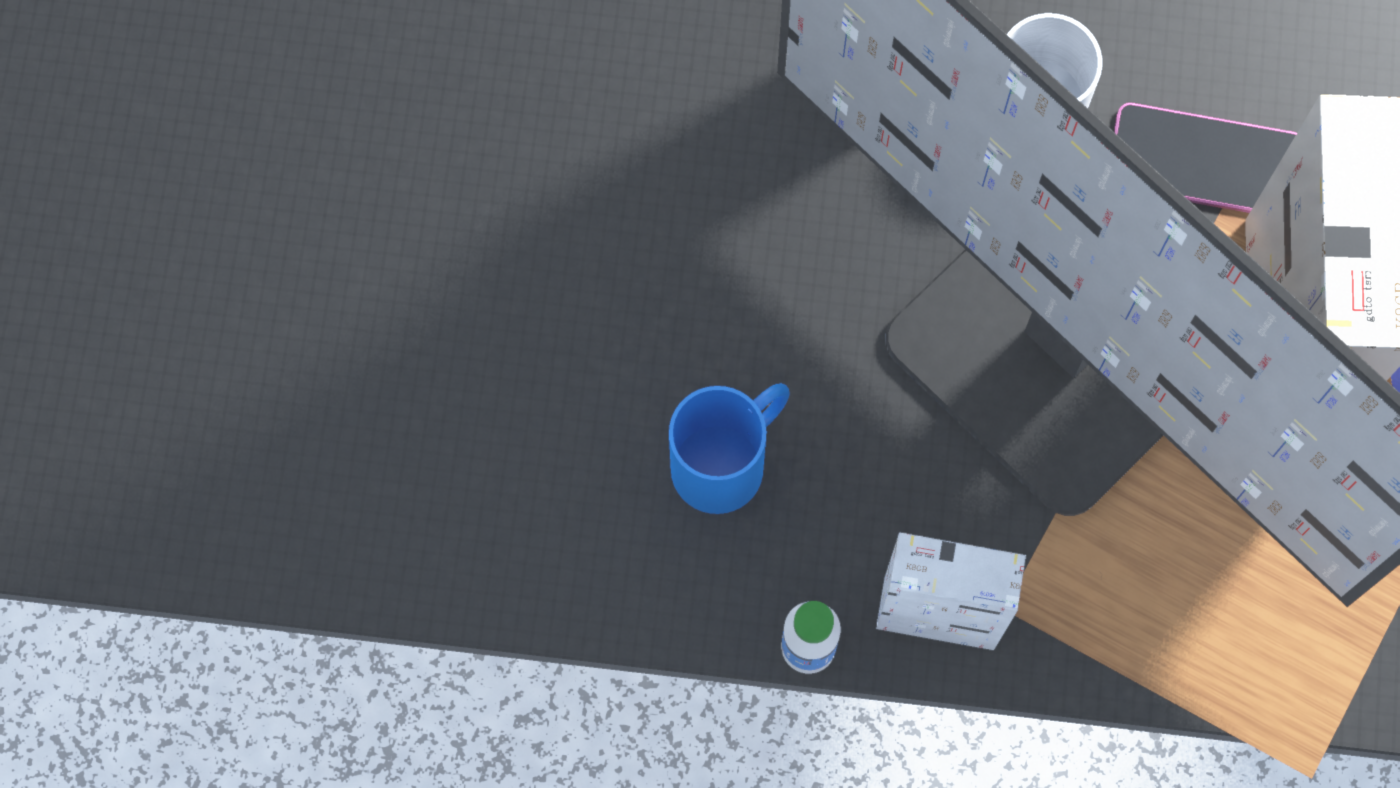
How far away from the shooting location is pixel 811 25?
1.948 metres

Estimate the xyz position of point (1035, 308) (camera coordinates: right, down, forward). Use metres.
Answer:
(0.258, -0.066, 2.026)

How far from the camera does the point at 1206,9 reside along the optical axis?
220.9 cm

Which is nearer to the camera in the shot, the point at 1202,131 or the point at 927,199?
the point at 927,199

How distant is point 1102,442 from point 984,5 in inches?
15.39

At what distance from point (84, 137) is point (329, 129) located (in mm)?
203

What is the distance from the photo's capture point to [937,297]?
2131mm

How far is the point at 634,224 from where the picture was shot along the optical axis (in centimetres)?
215.9

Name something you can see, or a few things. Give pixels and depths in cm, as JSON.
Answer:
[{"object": "box", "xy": [950, 591], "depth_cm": 191.0}, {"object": "phone", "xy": [1205, 153], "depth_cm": 216.6}]

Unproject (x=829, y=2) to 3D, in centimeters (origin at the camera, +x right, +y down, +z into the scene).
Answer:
(9.3, -28.0, 188.3)

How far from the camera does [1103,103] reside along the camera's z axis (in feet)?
7.175

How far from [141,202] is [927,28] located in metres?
0.733

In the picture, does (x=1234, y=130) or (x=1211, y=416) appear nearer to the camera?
(x=1211, y=416)

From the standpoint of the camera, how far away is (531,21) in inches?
86.92

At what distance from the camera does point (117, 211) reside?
216.3cm

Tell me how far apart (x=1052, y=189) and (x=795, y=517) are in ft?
1.325

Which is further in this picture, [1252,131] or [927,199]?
[1252,131]

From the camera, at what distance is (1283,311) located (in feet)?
5.440
